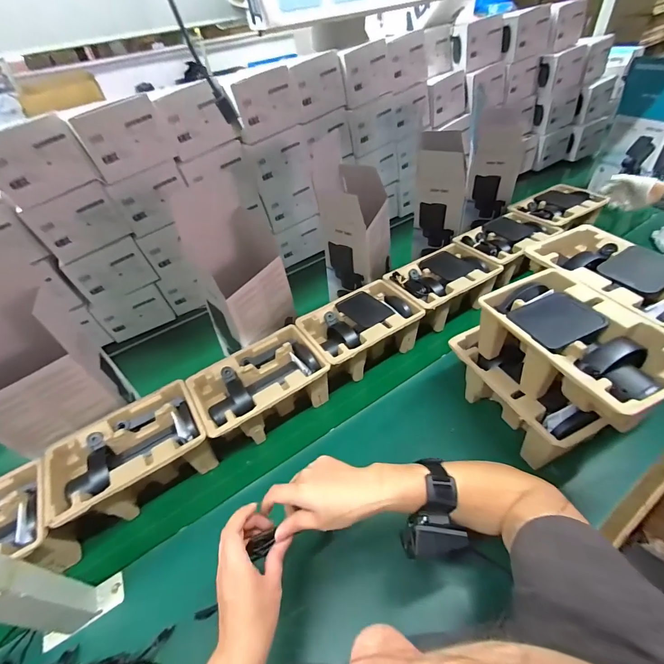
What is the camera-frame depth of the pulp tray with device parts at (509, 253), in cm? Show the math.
Opposite edges: (497, 286), (560, 228)
Physical size across the line of sight ≈ 21.5 cm
Size in the image = √((560 - 497)² + (286 - 228)²) = 86 px
Focal length ≈ 340 px
Depth = focal length · physical size / size in the image = 340 · 21.5 / 86 = 85.0 cm
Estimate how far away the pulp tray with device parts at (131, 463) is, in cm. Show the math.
Opposite edges: (43, 506), (203, 424)
Physical size across the line of sight ≈ 29.9 cm
Size in the image = √((203 - 43)² + (506 - 424)²) = 180 px
Depth = focal length · physical size / size in the image = 340 · 29.9 / 180 = 56.5 cm
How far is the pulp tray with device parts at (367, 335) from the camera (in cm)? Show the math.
Opposite edges: (324, 358), (416, 303)
Physical size across the line of sight ≈ 22.3 cm
Size in the image = √((416 - 324)² + (358 - 303)²) = 107 px
Depth = focal length · physical size / size in the image = 340 · 22.3 / 107 = 70.9 cm
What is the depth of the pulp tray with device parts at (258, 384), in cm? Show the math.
Opposite edges: (205, 429), (329, 364)
Physical size across the line of sight ≈ 26.3 cm
Size in the image = √((329 - 205)² + (429 - 364)²) = 140 px
Depth = focal length · physical size / size in the image = 340 · 26.3 / 140 = 63.9 cm
